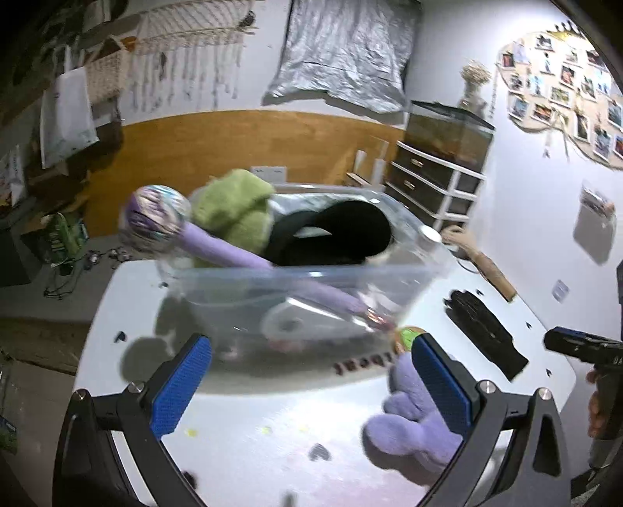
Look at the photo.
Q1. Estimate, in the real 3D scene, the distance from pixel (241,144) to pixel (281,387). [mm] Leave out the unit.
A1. 959

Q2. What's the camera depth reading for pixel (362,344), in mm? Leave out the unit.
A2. 410

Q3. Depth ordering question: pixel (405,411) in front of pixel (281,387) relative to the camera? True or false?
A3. True.

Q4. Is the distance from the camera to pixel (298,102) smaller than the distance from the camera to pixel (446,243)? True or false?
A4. False.

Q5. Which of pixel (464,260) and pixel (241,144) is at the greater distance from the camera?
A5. pixel (241,144)

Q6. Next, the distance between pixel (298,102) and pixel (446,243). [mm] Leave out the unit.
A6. 831

